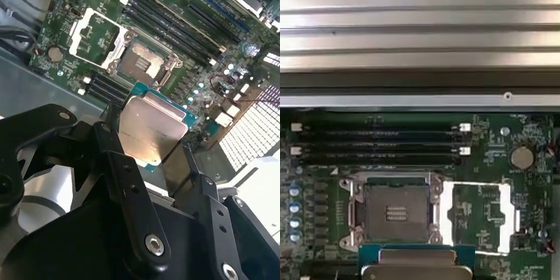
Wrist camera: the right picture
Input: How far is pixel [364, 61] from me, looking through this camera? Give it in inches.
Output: 15.4 inches
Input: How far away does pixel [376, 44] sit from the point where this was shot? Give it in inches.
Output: 15.4 inches
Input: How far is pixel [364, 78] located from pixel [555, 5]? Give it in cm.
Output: 25.8 centimeters
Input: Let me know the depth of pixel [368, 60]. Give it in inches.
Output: 15.4 inches
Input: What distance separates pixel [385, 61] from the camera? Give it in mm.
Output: 391 millimeters
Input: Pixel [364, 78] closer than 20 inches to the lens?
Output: yep
